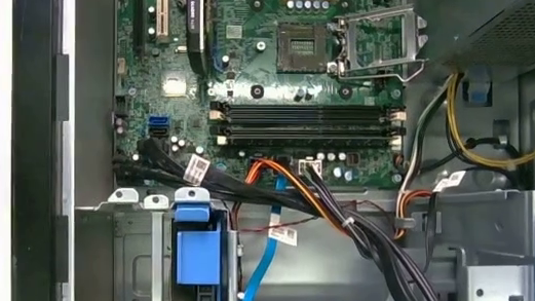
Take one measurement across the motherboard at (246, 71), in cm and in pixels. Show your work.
Real size ≈ 23.5 cm
Opposite edges: (116, 71), (398, 73)
Apparent size = √((398 - 116)² + (73 - 71)²) = 282 px
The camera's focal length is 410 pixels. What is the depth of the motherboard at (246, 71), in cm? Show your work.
Distance = focal length · real size / apparent size = 410 · 23.5 / 282 = 34.2 cm
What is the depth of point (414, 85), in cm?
35.6
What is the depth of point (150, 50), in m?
0.34
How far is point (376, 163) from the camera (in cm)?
34.6
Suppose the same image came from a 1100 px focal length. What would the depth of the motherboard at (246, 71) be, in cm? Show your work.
Distance = focal length · real size / apparent size = 1100 · 23.5 / 282 = 91.7 cm
